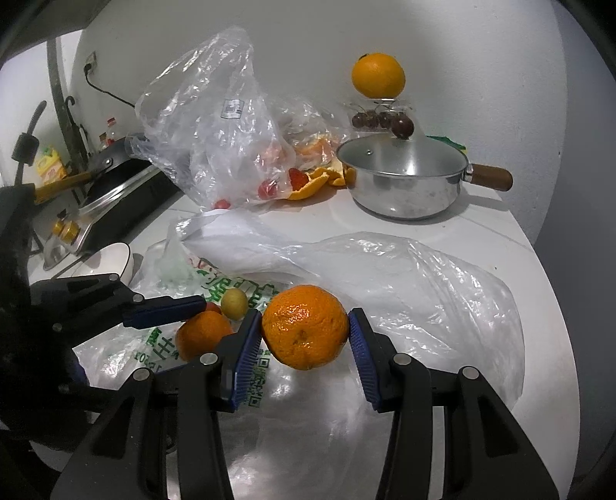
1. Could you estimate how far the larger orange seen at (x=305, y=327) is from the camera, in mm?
Approximately 102 millimetres.
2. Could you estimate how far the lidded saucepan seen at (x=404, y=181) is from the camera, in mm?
Approximately 213 millimetres.
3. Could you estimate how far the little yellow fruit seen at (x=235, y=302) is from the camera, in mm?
Approximately 180 millimetres.
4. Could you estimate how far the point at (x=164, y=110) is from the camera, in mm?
Approximately 247 millimetres.
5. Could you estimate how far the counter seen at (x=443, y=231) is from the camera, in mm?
Approximately 230 millimetres.
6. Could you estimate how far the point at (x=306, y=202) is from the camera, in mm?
Approximately 322 millimetres.
